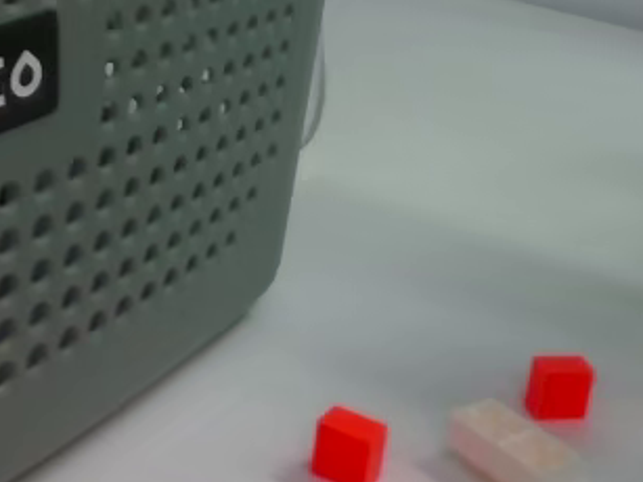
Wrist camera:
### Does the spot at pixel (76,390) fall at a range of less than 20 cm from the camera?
no

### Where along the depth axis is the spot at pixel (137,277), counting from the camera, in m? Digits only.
0.310

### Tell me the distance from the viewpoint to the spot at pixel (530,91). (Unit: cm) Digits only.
66.4

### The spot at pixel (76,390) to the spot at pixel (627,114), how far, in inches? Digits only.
16.5

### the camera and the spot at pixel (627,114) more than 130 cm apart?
no

